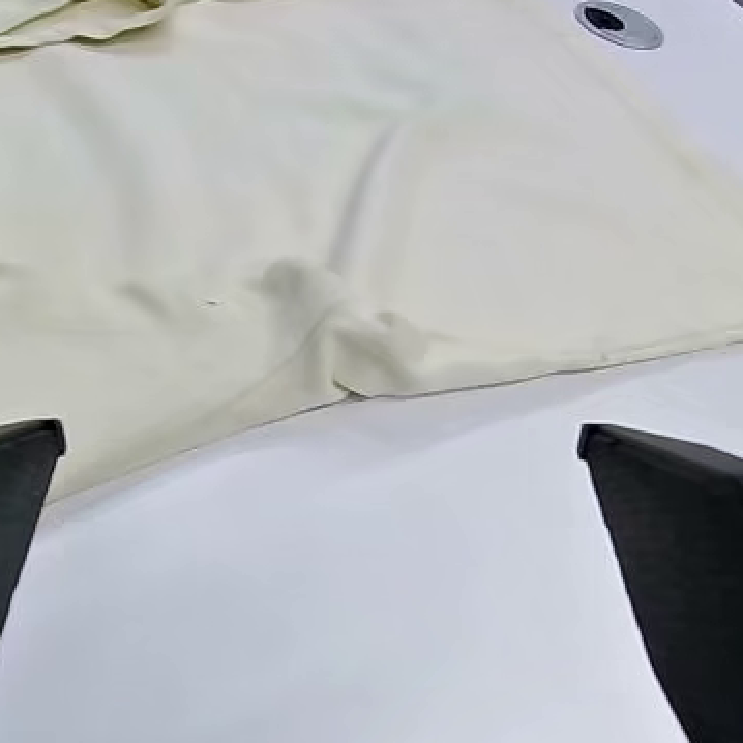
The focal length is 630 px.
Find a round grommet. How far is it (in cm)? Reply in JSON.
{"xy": [611, 21], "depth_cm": 41.9}
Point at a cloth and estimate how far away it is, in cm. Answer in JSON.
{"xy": [166, 205], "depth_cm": 23.5}
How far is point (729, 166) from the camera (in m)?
0.341
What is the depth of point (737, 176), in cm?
33.6
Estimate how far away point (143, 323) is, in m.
0.202
